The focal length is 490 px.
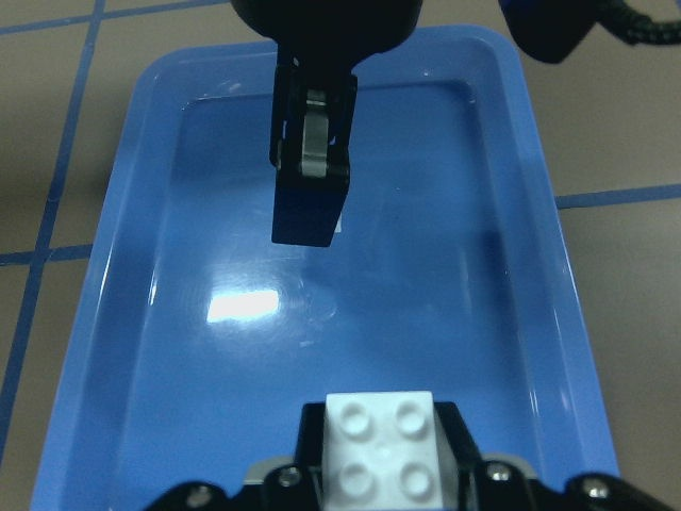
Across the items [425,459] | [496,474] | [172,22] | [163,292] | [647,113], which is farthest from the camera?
[172,22]

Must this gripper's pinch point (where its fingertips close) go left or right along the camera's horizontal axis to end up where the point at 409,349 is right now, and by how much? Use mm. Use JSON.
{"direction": "right", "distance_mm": 25}

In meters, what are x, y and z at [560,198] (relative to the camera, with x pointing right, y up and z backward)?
(0.136, 0.036, -0.311)

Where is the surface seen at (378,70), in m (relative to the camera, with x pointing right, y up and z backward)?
(0.026, 0.134, -0.359)

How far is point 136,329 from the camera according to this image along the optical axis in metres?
0.293

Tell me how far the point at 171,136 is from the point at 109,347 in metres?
0.161

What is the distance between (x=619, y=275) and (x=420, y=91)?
7.20 inches

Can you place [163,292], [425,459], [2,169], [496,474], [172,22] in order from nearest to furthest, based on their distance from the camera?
[496,474], [425,459], [163,292], [2,169], [172,22]

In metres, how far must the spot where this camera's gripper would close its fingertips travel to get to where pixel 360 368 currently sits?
0.112

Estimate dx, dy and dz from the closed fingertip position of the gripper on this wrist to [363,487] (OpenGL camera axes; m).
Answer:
(-0.006, -0.008, 0.019)

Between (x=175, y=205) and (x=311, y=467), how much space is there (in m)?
0.254

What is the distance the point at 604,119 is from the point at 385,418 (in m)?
0.286

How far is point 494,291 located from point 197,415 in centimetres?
17.9

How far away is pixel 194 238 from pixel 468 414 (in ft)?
0.647

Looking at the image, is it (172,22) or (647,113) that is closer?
(647,113)

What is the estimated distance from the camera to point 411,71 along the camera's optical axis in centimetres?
35.8

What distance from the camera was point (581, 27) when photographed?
0.168 m

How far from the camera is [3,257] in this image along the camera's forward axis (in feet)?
1.087

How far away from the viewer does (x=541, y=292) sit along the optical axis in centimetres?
25.4

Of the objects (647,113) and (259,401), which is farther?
(647,113)

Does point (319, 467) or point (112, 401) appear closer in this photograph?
point (319, 467)

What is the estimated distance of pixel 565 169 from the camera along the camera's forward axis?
32.0 cm

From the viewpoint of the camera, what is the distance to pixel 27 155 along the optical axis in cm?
37.1

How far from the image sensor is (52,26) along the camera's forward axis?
44.0 centimetres

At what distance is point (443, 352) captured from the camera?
0.271 metres

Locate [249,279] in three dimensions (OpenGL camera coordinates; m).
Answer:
(-0.057, -0.015, -0.304)

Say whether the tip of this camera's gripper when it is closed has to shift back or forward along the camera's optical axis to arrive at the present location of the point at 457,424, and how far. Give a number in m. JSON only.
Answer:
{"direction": "back", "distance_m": 0.020}
